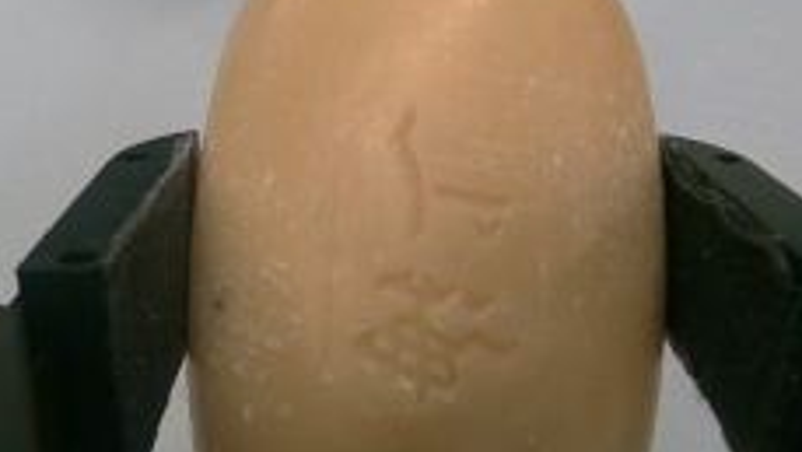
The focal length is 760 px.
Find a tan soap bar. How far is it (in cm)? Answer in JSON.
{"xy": [429, 271], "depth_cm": 8.3}
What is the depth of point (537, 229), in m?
0.086
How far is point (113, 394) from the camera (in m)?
0.076
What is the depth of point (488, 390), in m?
0.083
